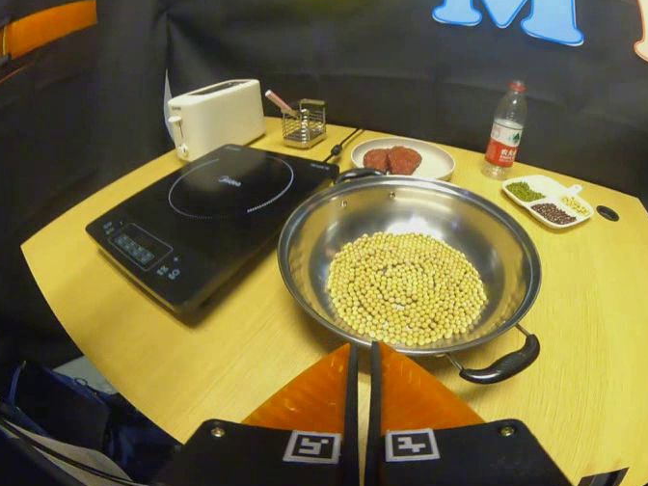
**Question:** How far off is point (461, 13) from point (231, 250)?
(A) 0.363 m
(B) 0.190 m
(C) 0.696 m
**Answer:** C

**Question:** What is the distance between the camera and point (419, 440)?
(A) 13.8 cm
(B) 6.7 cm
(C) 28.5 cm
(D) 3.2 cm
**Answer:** B

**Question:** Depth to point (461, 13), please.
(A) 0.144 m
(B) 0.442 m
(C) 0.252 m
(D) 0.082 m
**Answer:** B

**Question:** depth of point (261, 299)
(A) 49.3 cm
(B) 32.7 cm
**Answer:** B

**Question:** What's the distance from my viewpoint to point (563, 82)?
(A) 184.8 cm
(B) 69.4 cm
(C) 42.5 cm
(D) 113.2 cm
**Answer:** C

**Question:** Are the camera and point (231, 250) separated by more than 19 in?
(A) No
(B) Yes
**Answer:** A

